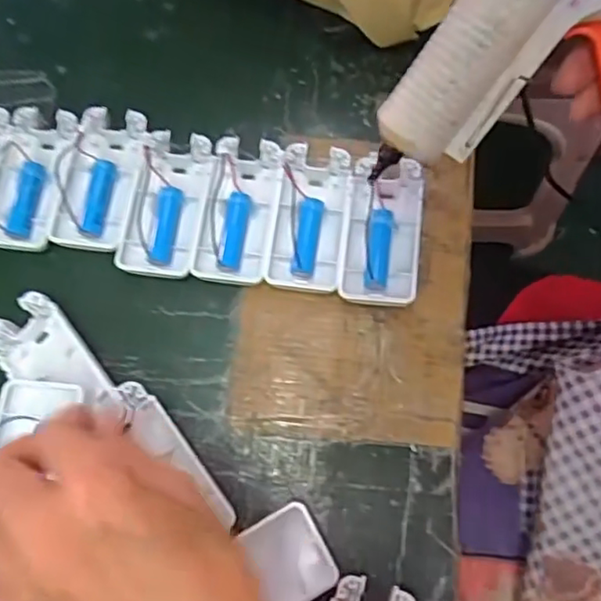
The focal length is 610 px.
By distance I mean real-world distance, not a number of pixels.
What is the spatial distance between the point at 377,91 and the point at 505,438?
0.879 feet

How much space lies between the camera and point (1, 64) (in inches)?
16.75

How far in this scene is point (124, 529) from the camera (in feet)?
0.731

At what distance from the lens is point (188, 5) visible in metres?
0.425

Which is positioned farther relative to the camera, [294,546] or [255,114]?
[255,114]

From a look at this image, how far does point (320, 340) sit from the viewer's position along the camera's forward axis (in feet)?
1.211

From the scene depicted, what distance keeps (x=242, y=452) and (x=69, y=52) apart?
11.84 inches

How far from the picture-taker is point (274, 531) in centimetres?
33.5

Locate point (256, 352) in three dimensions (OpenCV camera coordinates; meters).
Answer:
(-0.026, 0.030, 0.370)

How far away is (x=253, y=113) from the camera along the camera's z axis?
40.7 cm

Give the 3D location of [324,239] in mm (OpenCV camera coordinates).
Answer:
(15, -38, 377)

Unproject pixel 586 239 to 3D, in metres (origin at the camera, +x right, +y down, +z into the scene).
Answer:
(0.523, -0.113, 1.097)

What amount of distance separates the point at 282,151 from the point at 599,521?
0.946ft

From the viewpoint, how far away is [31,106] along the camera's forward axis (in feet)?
1.345

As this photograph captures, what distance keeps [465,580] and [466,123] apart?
33.0cm

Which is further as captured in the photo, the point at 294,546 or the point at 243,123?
the point at 243,123

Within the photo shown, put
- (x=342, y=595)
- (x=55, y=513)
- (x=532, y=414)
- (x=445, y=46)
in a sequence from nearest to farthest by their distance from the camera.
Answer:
(x=55, y=513), (x=445, y=46), (x=342, y=595), (x=532, y=414)

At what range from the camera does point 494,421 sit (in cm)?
50.3

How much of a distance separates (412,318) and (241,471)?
0.132 meters

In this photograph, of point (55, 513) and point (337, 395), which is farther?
point (337, 395)

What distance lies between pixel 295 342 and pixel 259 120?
0.497 ft

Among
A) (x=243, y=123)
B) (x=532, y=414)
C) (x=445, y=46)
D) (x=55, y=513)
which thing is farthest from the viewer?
(x=532, y=414)

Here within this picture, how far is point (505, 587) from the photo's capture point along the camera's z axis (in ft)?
1.383
